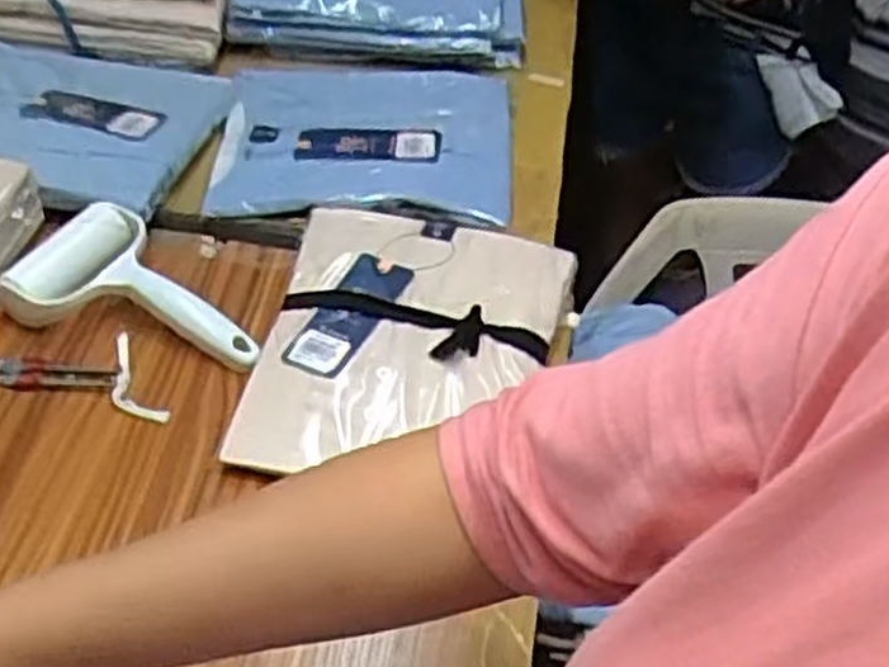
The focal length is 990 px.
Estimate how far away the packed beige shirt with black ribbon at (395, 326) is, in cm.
71.6
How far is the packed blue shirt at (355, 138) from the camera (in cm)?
85.3
